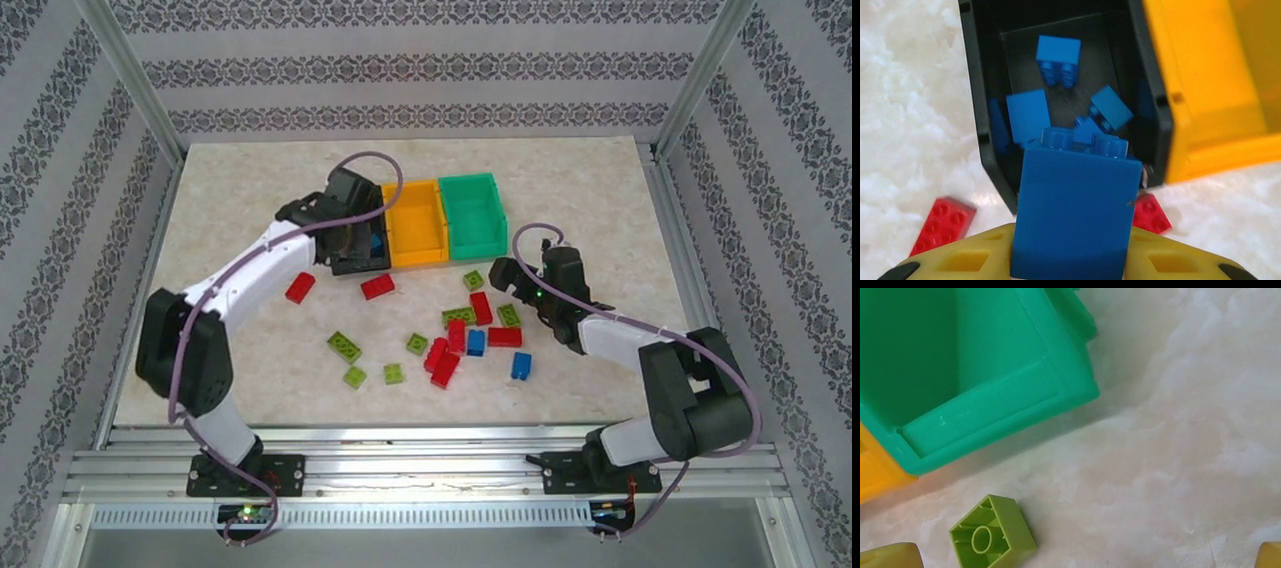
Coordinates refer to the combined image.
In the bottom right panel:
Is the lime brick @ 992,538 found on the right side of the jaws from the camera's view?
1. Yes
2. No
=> 2
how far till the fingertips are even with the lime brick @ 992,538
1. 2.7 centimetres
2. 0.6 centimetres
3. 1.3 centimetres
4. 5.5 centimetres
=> 4
